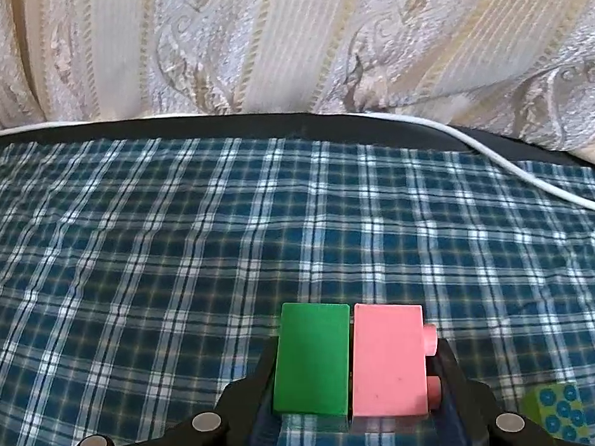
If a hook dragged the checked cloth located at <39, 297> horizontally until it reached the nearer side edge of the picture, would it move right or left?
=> Left
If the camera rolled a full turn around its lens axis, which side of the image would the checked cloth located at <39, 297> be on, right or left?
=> Left
